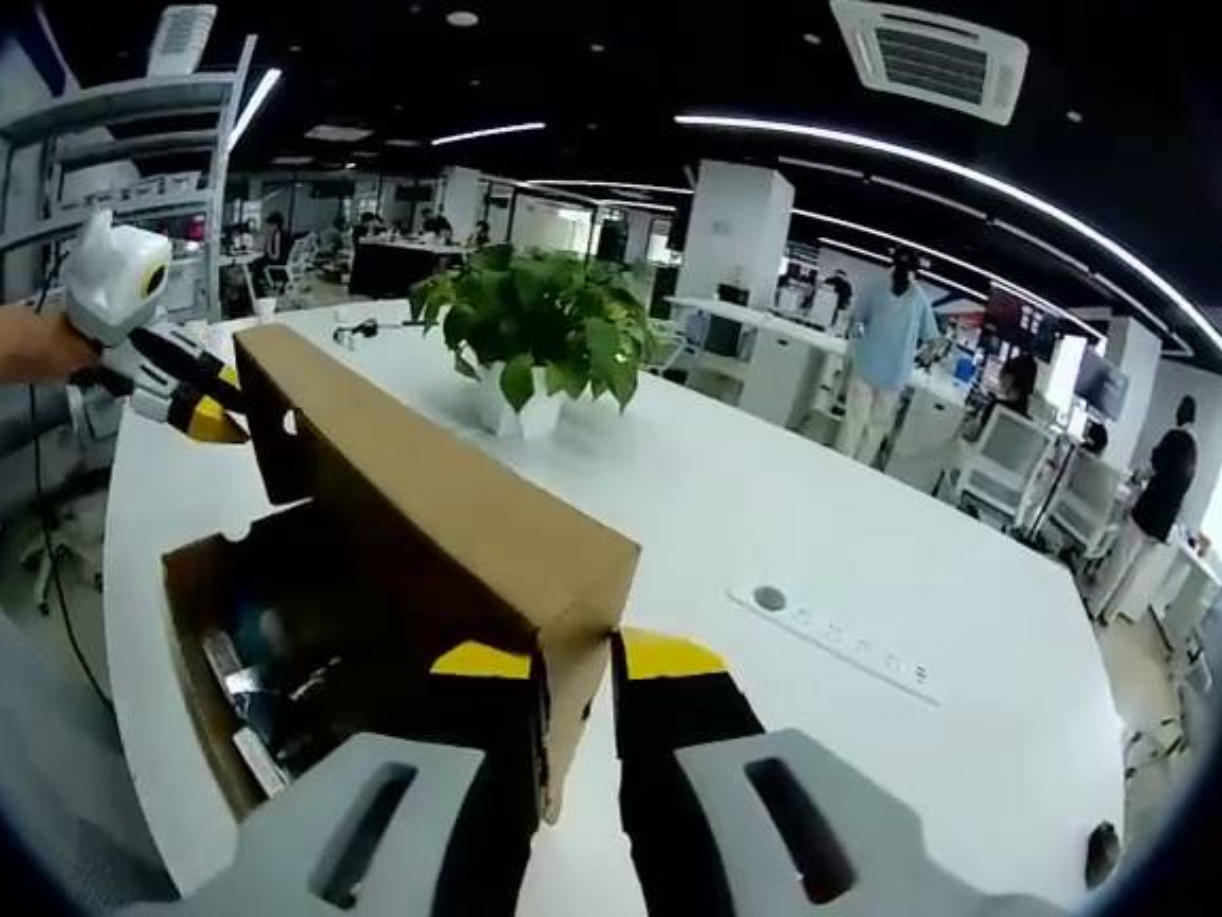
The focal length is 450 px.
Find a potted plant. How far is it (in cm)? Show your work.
Location: (544, 330)
Edges: (496, 247), (571, 397)
Size in the image = √((571 - 496)² + (397 - 247)²) = 168 px
Real size ≈ 24.0 cm
Depth = focal length · real size / size in the image = 450 · 24.0 / 168 = 64.3 cm
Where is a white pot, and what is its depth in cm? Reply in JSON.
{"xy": [539, 414], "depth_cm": 70.3}
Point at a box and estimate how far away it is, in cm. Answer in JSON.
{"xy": [355, 580], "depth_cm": 30.3}
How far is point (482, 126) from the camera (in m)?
4.786
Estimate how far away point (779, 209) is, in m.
4.855
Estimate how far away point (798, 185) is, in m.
4.989
